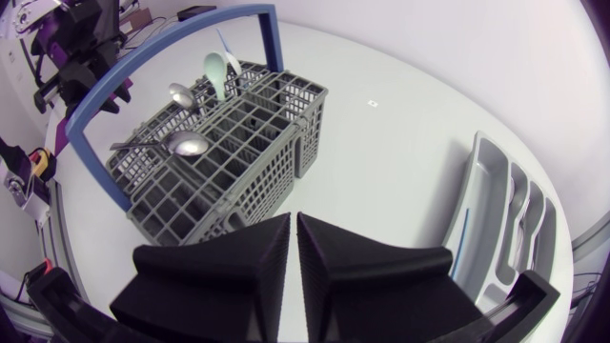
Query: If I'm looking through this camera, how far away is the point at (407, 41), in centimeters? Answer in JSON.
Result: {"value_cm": 48.4}
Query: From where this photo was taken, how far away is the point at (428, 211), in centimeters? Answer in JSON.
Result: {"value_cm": 26.3}
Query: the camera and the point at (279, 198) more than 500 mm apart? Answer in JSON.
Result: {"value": false}
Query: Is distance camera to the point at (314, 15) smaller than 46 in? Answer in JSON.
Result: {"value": true}
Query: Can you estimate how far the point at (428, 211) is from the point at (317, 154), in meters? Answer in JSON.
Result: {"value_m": 0.186}
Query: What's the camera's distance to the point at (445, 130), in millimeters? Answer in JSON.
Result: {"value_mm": 360}
